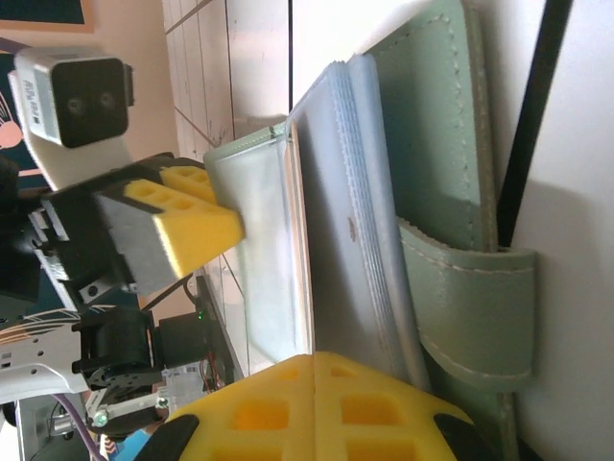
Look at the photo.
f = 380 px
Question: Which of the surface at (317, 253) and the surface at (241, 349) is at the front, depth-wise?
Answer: Looking at the surface at (317, 253) and the surface at (241, 349), what sits nearer the lens is the surface at (317, 253).

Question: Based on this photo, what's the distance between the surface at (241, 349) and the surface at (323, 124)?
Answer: The actual distance between the surface at (241, 349) and the surface at (323, 124) is close to 297 millimetres.

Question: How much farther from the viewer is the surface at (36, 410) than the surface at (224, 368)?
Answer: The distance from the camera to the surface at (36, 410) exceeds that to the surface at (224, 368) by 374 millimetres.

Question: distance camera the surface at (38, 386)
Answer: From the viewpoint of this photo, the surface at (38, 386) is 393 millimetres away.

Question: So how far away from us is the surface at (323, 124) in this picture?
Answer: From where the picture was taken, the surface at (323, 124) is about 82 millimetres away.

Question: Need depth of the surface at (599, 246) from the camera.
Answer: Looking through the camera, the surface at (599, 246) is about 50 millimetres away.

